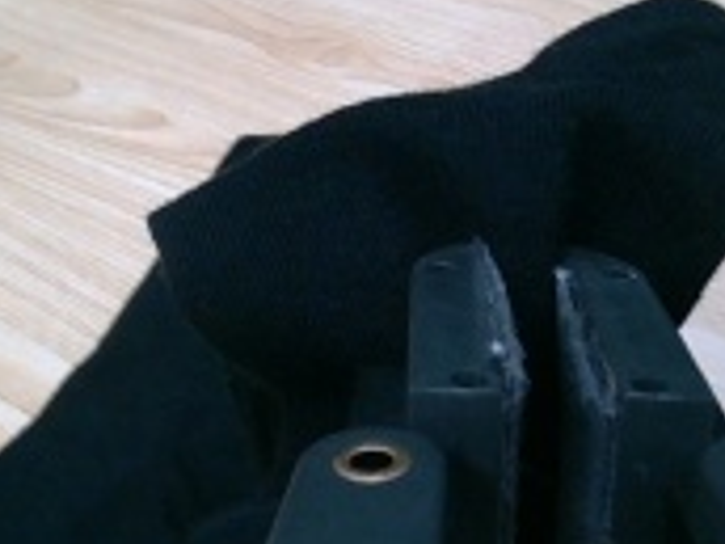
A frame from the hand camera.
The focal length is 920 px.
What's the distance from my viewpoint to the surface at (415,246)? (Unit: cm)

Approximately 10.8 centimeters.

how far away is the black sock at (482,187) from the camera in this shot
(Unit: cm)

Its depth is about 10.7 centimeters.

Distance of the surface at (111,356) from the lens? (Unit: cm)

Maybe 27.9 centimeters.

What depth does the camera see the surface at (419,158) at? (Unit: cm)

The surface at (419,158) sits about 10.8 centimeters away.

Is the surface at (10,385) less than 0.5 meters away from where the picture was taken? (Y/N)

Y

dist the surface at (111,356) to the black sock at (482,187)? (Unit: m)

That's roughly 0.197 meters.

